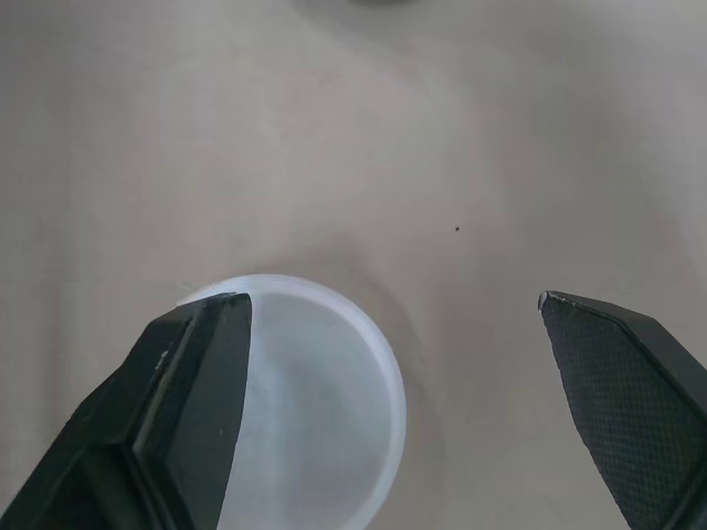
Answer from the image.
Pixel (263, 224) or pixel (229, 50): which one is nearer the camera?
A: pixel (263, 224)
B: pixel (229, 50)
A
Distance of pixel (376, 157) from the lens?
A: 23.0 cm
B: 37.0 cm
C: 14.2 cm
C
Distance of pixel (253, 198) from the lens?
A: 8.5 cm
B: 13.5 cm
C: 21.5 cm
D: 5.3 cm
B
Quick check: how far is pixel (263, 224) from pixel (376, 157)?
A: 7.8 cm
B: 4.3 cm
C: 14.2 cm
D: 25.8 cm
B
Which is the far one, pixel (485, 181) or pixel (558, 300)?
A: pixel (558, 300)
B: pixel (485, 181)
B
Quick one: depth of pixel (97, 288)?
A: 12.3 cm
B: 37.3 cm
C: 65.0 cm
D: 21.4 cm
A
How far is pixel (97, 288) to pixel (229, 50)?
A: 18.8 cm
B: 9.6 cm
B
